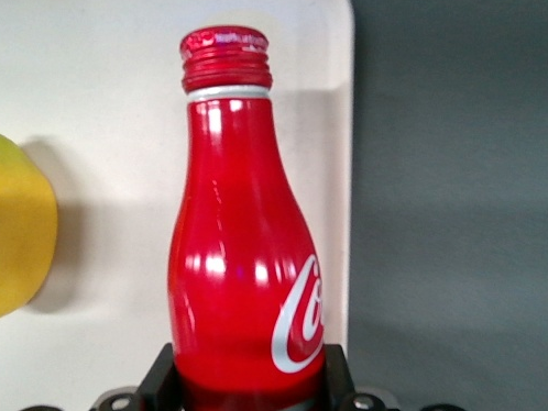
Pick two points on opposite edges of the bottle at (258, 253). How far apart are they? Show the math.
Real size ~ 4.2 cm
Endpoints: (170, 258), (315, 251)
Size in the image = sqrt((315 - 170)**2 + (258 - 251)**2) = 145 px
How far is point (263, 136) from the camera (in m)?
0.120
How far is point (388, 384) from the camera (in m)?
0.212
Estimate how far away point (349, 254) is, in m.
0.207
